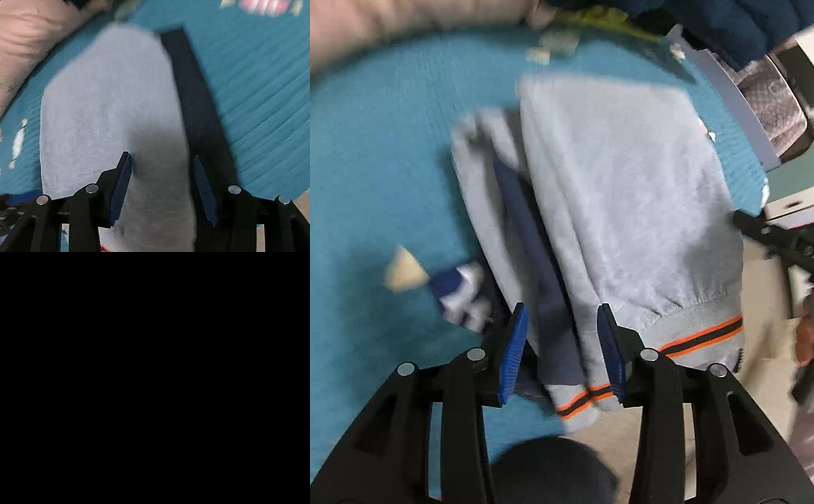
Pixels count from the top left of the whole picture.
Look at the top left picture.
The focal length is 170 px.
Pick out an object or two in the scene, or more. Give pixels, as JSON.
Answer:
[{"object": "folded dark navy garment", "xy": [197, 98]}, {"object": "pink pillow", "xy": [12, 48]}, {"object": "grey cloth", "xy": [105, 104]}]

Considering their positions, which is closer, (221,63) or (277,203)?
(277,203)

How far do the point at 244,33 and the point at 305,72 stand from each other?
110 mm

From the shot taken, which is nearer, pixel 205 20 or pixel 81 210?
pixel 81 210

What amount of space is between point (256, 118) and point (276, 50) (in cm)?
11.1

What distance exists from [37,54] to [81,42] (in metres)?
0.184

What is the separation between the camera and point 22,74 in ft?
1.409

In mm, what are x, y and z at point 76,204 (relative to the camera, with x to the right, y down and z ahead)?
(-37, 37, 69)

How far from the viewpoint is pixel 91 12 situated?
0.372m

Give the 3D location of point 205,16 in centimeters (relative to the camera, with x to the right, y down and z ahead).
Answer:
(8.8, -19.0, 24.8)

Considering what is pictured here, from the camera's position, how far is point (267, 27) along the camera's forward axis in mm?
197

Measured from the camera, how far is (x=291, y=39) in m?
0.177

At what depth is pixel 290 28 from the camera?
0.590ft

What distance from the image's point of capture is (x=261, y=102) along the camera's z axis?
0.180 m

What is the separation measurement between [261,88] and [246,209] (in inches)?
6.81

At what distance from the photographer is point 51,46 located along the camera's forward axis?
0.425 m

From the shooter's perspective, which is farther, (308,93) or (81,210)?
(308,93)

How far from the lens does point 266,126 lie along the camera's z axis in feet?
0.562
